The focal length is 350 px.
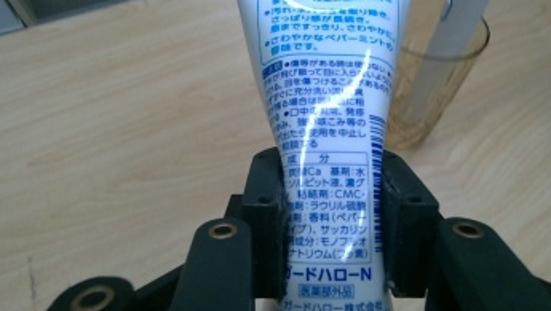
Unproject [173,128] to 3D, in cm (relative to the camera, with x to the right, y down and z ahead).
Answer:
(-8.7, -2.3, 29.9)

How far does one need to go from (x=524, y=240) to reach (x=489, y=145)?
8.4 centimetres

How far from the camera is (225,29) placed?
0.374 m

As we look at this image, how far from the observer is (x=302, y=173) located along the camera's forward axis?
0.087 metres

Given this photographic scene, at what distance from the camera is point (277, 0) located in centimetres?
9.5

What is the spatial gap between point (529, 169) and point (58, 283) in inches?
14.32

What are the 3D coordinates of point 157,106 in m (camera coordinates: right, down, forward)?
(-0.106, -0.044, 0.313)

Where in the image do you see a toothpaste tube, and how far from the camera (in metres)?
(325,125), 0.088 metres

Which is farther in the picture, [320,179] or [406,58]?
[406,58]

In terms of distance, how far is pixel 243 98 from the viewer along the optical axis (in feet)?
1.049

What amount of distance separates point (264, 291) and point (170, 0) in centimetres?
40.1

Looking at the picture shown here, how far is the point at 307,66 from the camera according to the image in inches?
3.59

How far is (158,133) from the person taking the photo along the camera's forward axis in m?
0.296

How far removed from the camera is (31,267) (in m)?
0.233

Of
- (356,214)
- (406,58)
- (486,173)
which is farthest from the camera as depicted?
(486,173)

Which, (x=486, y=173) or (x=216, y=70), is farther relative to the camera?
(x=216, y=70)

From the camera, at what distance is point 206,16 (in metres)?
0.386

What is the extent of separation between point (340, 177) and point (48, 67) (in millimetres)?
356
